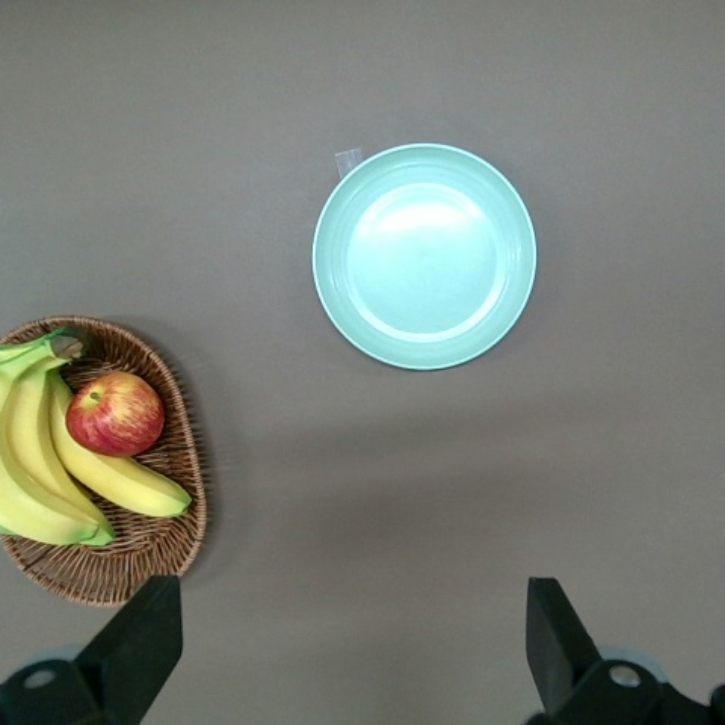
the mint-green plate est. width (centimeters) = 19.8
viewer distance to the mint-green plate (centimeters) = 53.2
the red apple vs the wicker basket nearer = red apple
